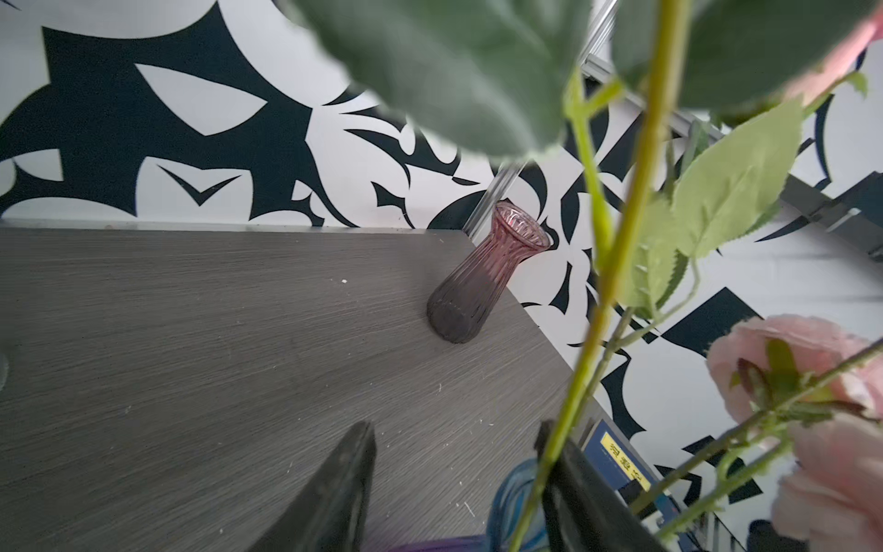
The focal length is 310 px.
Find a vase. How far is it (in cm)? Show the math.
Pixel: (464, 297)
Endpoints: (435, 331), (530, 216)
Apparent size = √((530 - 435)² + (331 - 216)²) = 149 px
Real size ≈ 22.8 cm
Distance from the camera = focal length · real size / apparent size = 310 · 22.8 / 149 = 47.4 cm
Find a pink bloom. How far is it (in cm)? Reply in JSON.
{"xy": [814, 347], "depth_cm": 17.0}
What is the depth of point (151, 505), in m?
0.233
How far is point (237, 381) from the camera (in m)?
0.317
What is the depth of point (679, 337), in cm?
58.0
